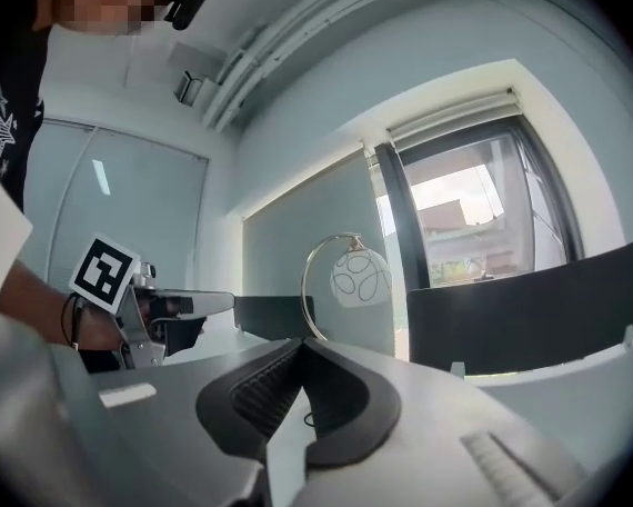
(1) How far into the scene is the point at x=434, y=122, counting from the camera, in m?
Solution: 0.552 m
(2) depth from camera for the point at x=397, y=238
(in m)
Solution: 0.719 m
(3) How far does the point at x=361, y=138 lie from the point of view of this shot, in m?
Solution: 0.746 m
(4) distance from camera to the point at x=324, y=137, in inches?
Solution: 28.9 in
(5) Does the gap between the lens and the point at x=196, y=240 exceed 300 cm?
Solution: No
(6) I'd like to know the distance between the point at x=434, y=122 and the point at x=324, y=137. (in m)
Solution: 0.519 m
